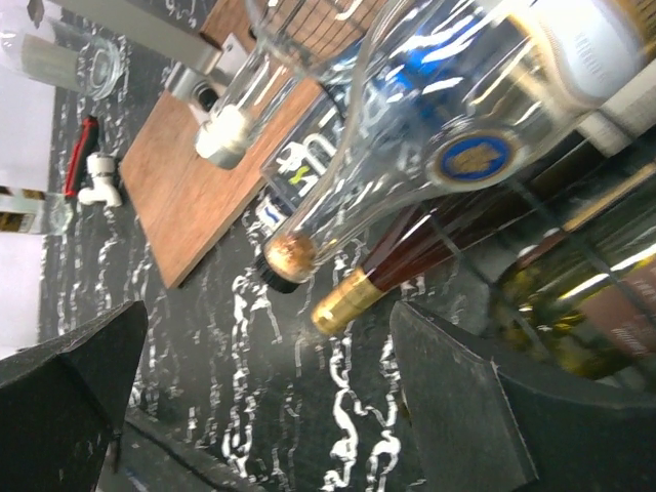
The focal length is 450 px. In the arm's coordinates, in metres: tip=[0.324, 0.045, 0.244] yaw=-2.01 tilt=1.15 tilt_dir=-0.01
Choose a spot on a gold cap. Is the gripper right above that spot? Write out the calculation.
Gold cap: pixel (355, 294)
Going straight down, the gripper lands at: (485, 301)
Offset right in the image: about -0.079 m
Offset up in the image: about 0.006 m
Image right, in the arm's axes = (cos(yaw), sin(yaw)) = (cos(-2.01), sin(-2.01)) = (-0.425, -0.905)
Image up, in the arm's axes = (-sin(yaw), cos(yaw)) = (0.905, -0.425)
Move = offset right * image right + offset up * image up = -0.079 * (-0.425, -0.905) + 0.006 * (0.905, -0.425) = (0.039, 0.069) m
New position = tip + move = (0.324, 0.045) + (0.039, 0.069) = (0.363, 0.114) m
Distance to move = sqrt(0.039^2 + 0.069^2) = 0.079 m
Lined up (within 0.02 m)? 0.079 >= 0.02, so no
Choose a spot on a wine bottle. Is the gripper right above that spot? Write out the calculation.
Wine bottle: pixel (642, 222)
Going straight down, the gripper lands at: (485, 301)
Offset right in the image: about 0.094 m
Offset up in the image: about 0.035 m
Image right, in the arm's axes = (cos(yaw), sin(yaw)) = (cos(-2.01), sin(-2.01)) = (-0.425, -0.905)
Image up, in the arm's axes = (-sin(yaw), cos(yaw)) = (0.905, -0.425)
Move = offset right * image right + offset up * image up = 0.094 * (-0.425, -0.905) + 0.035 * (0.905, -0.425) = (-0.008, -0.100) m
New position = tip + move = (0.324, 0.045) + (-0.008, -0.100) = (0.316, -0.055) m
Distance to move = sqrt((-0.008)^2 + (-0.100)^2) = 0.100 m
Lined up (within 0.02 m)? 0.100 >= 0.02, so no
